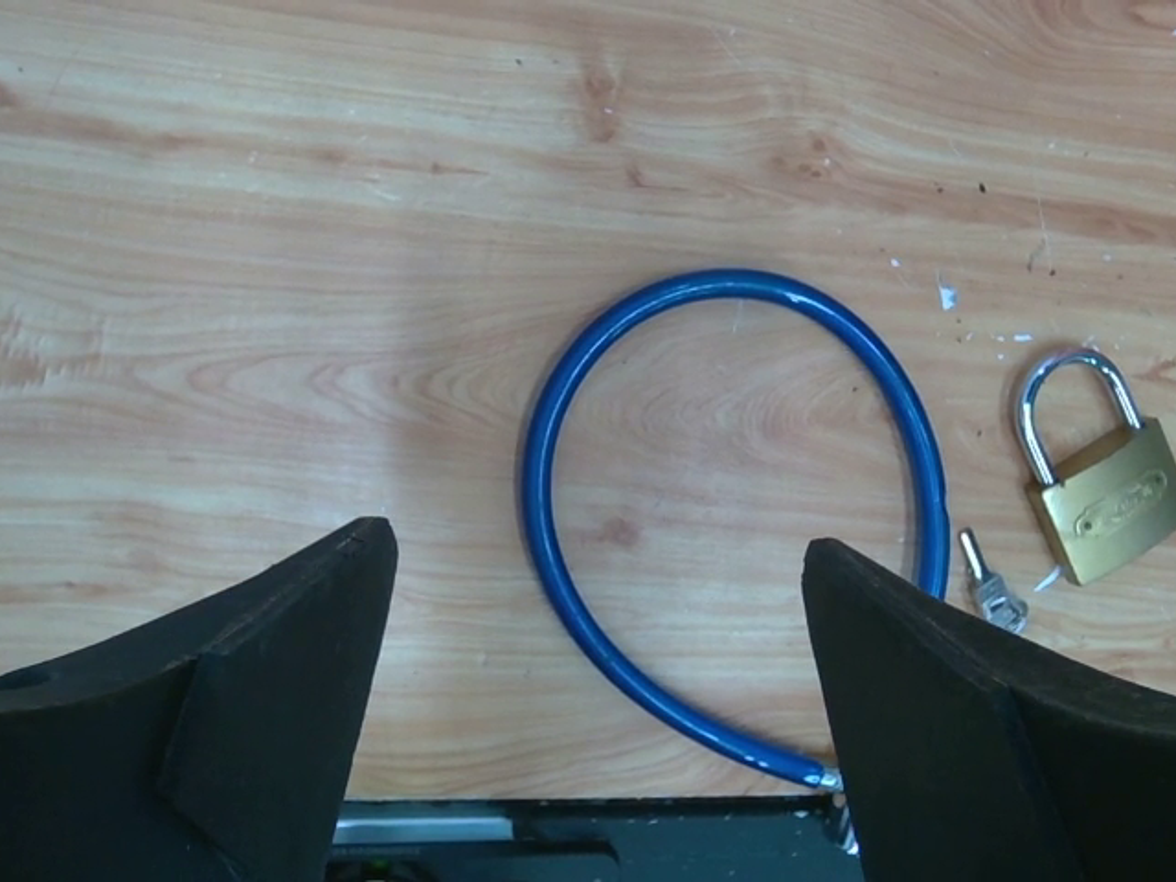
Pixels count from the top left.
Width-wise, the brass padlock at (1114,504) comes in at 0.06 m.
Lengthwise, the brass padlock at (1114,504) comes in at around 0.10 m.
